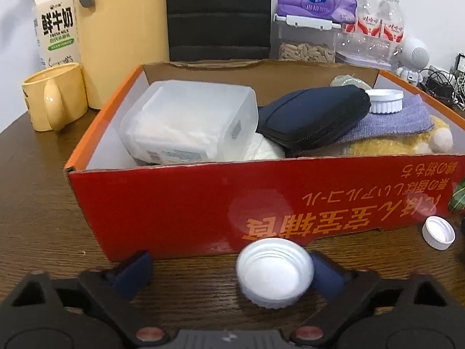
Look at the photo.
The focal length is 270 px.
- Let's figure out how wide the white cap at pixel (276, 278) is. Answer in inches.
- 1.6 in
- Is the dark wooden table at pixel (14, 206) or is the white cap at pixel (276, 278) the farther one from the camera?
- the dark wooden table
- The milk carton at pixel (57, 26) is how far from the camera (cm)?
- 33.7 cm
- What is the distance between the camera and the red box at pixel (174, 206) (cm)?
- 13.0 cm
